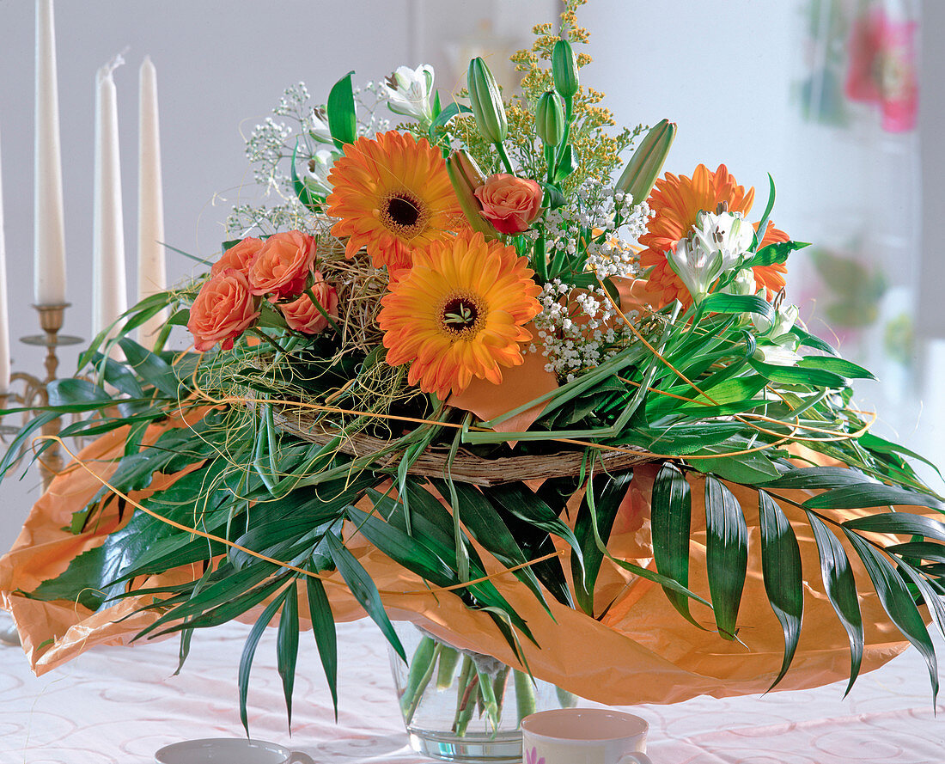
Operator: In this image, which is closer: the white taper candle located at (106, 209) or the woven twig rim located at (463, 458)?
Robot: the woven twig rim
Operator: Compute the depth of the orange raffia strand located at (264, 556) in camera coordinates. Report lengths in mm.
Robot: 859 mm
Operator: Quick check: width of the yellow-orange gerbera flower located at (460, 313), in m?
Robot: 0.094 m
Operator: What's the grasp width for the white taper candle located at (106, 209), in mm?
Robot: 24 mm
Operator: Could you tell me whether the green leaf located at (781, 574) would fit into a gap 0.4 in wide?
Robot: no
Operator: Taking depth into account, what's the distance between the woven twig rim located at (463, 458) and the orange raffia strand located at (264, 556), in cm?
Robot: 13.2 cm
